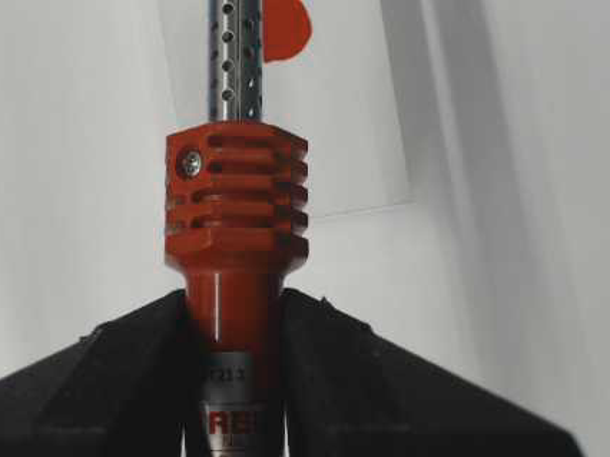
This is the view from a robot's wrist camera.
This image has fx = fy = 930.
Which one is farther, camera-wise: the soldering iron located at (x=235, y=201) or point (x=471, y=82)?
point (x=471, y=82)
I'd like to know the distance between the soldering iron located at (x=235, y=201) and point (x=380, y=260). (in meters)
approximately 0.117 meters
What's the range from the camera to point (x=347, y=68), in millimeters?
approximately 240 millimeters
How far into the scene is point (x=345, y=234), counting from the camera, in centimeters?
approximately 25.8 centimeters
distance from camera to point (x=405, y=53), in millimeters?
approximately 263 millimeters
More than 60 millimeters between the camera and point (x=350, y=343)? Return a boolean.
true
